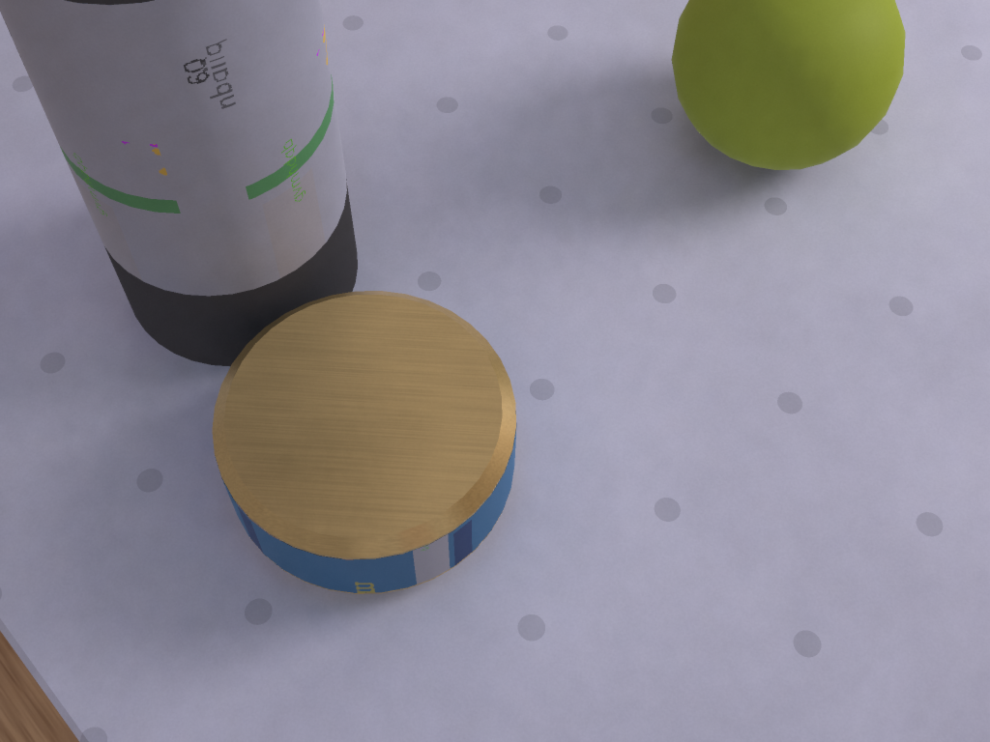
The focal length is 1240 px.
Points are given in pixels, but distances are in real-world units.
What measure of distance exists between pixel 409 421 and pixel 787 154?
156 mm

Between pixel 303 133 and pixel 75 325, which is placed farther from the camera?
pixel 75 325

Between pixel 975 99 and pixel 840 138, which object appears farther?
pixel 975 99

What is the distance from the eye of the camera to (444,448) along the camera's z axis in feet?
1.110

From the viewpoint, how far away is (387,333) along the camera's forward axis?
35.7cm

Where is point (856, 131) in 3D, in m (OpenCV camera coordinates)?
(0.116, -0.077, 0.398)

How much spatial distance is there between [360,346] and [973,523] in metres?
0.188

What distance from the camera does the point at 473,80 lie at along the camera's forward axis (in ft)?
1.490

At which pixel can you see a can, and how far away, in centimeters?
(366, 441), 33.9 centimeters

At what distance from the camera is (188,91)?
28.7 centimetres

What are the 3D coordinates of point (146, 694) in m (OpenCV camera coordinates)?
(-0.095, 0.088, 0.339)

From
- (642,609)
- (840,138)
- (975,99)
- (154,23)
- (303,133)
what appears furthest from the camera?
(975,99)

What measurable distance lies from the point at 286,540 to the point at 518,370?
10.0 cm

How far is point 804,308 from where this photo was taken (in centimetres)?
40.5

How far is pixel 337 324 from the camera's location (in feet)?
1.176

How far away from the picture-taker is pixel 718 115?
0.399 metres

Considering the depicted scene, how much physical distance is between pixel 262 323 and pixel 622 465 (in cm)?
11.7

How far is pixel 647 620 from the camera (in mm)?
351
